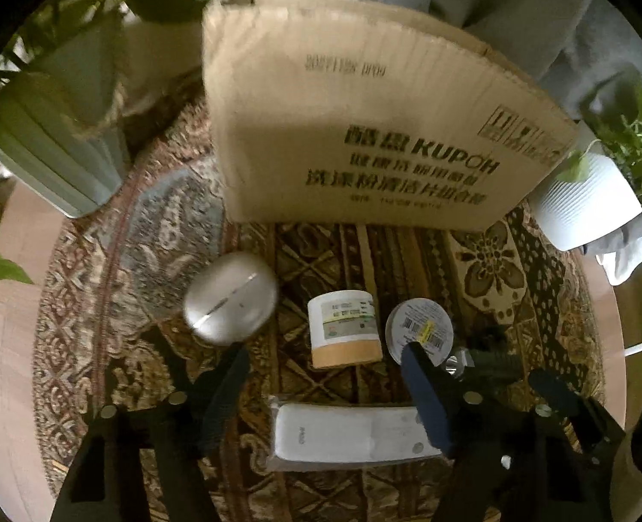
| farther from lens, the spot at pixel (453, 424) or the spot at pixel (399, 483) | the spot at pixel (399, 483) |
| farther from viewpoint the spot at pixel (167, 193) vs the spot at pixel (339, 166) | the spot at pixel (167, 193) |
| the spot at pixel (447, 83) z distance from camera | 86 mm |
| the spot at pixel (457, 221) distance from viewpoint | 202 mm |
